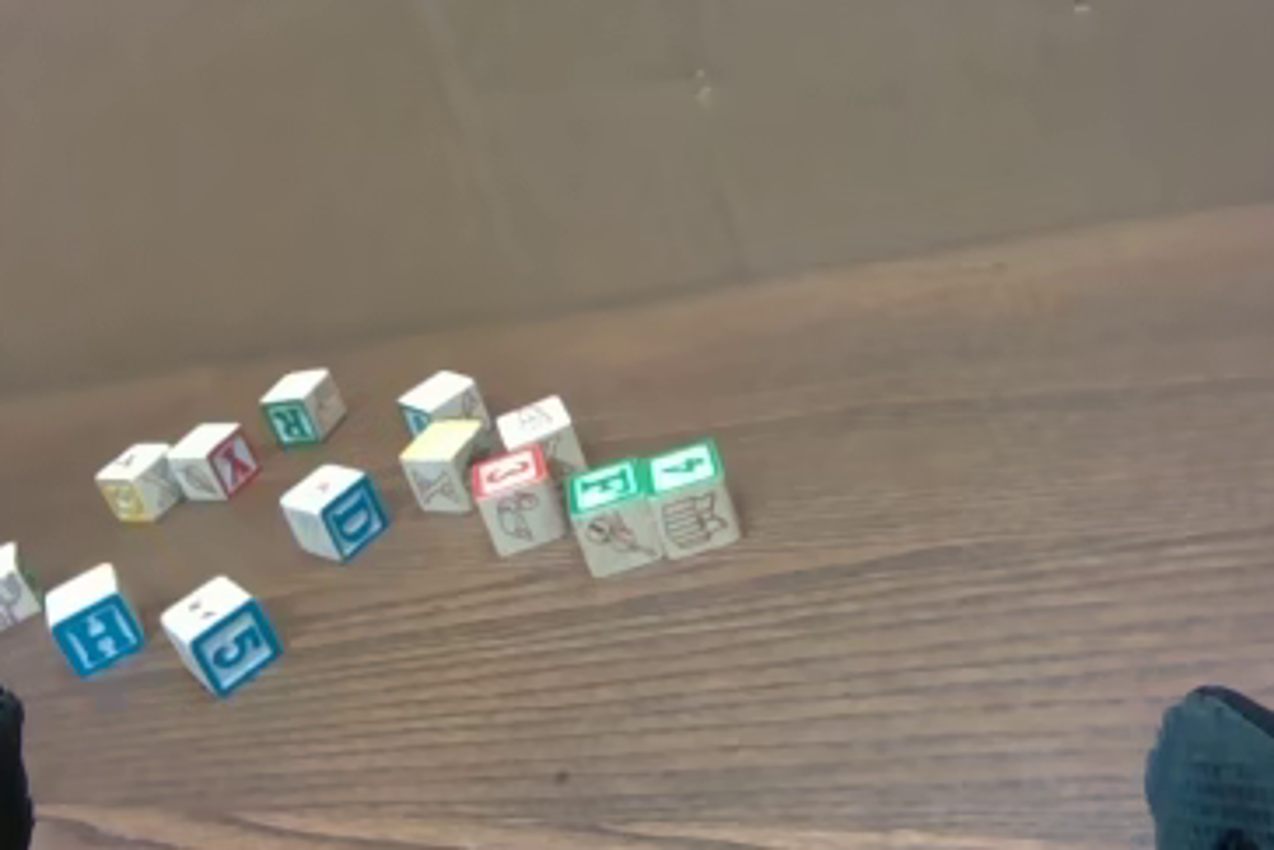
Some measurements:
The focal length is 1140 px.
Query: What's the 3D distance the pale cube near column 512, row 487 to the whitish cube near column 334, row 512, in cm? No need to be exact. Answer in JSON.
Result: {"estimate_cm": 9}
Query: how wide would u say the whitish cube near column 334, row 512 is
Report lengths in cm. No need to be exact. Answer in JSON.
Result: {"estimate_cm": 4}
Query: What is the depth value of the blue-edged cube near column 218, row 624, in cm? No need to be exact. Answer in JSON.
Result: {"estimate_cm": 44}
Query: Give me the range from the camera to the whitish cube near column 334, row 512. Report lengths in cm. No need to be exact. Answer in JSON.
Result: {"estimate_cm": 50}
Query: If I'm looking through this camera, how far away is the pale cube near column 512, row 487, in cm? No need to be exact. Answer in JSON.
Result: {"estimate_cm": 46}
